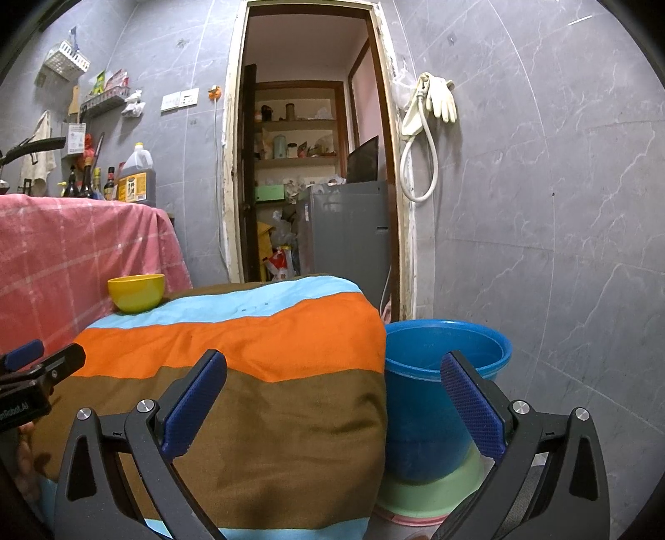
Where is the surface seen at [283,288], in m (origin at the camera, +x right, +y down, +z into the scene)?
(-0.094, 0.035, 0.490)

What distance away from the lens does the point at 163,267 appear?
27.40 inches

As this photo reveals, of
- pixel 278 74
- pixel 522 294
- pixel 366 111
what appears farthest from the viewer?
pixel 278 74

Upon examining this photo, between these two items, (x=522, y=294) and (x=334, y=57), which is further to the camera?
(x=334, y=57)

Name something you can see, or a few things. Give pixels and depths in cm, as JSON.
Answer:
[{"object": "blue bucket", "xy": [421, 399], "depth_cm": 32.0}]

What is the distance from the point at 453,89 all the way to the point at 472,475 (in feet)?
3.912

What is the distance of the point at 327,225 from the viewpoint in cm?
133.1

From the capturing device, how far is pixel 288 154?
2097 mm

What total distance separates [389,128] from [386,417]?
3.697 ft

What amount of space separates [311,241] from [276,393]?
1168 millimetres

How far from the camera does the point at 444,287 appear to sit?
990mm

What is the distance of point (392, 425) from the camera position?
36.5 cm

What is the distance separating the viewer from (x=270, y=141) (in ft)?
6.719

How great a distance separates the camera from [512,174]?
563 mm

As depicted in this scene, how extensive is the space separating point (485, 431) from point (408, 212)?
1.038m

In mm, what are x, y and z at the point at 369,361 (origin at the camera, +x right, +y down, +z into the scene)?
(39, 96, 256)

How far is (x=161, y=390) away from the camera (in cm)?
17.3
